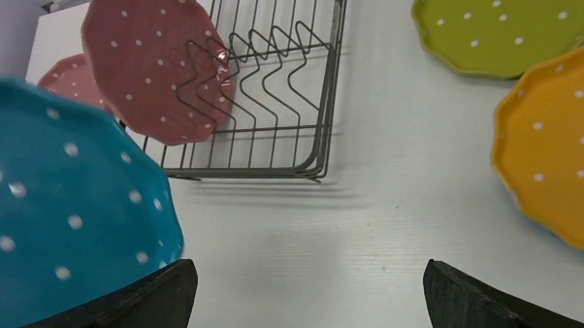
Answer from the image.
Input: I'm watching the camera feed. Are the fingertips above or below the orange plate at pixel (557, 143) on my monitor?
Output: Below
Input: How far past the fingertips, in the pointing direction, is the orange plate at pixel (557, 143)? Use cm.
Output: 19 cm
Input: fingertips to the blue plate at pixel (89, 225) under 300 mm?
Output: Yes
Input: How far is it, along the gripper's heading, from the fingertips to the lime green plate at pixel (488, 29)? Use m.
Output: 0.34 m
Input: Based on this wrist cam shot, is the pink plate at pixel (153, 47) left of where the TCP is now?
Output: Yes
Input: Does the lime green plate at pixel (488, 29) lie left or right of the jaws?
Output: Right
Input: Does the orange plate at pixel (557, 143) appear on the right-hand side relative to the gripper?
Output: Yes
